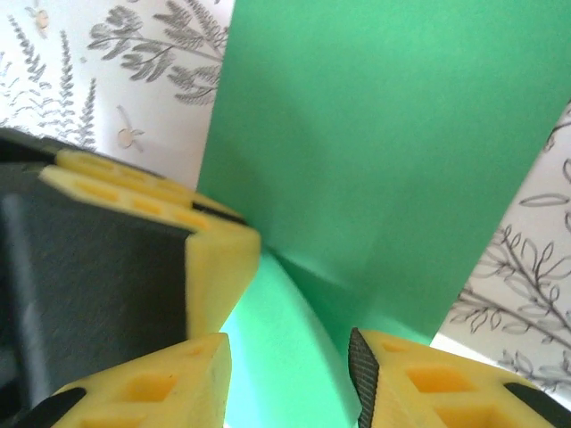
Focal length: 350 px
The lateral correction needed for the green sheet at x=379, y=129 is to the right.
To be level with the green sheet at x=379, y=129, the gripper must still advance 3 centimetres.
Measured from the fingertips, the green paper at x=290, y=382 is 3 centimetres away.
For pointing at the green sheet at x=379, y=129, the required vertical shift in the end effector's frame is up.
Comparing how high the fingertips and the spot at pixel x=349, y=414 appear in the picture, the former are higher.
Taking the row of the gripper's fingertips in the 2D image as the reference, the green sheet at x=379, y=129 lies above it.
